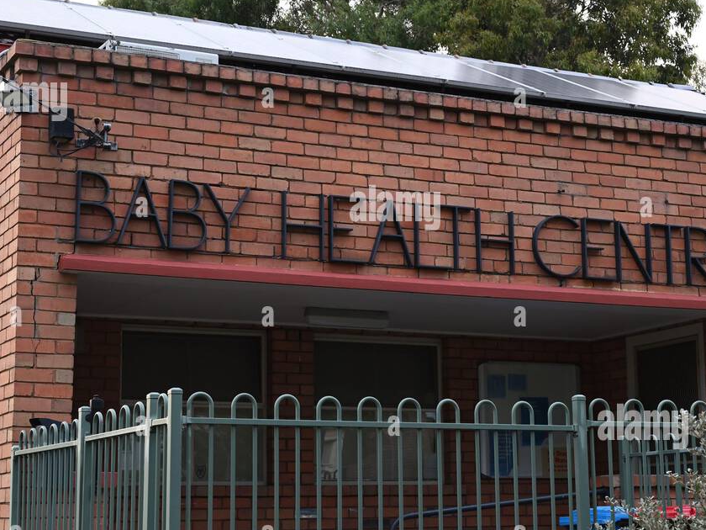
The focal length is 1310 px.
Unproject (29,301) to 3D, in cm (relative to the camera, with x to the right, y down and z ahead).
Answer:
(-219, 25, 895)

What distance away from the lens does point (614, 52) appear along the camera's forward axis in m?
28.5

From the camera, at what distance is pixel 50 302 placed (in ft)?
29.6

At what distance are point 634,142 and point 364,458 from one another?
151 inches

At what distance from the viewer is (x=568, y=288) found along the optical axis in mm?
10656

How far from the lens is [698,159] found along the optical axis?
1140 cm

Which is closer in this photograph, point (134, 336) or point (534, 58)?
point (134, 336)

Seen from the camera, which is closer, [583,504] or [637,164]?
[583,504]

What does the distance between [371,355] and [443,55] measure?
403cm

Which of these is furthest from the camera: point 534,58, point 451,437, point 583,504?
point 534,58

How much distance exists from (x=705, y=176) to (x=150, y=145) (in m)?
4.90

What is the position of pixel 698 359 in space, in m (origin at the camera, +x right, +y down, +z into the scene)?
(3.14, 0.86, 11.82)

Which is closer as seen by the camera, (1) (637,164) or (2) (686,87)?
(1) (637,164)

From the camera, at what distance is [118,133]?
374 inches

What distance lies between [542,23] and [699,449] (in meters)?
21.6

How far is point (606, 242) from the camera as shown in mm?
10889

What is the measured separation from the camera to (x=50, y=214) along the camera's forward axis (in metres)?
9.11

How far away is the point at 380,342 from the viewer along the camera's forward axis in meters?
12.7

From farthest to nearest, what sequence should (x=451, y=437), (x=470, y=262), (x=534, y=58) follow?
(x=534, y=58)
(x=451, y=437)
(x=470, y=262)

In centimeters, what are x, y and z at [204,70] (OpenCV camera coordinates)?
(-111, -146, 986)

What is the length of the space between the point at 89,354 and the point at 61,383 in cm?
252

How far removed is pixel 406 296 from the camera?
34.2ft

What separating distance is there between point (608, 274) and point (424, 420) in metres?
3.26
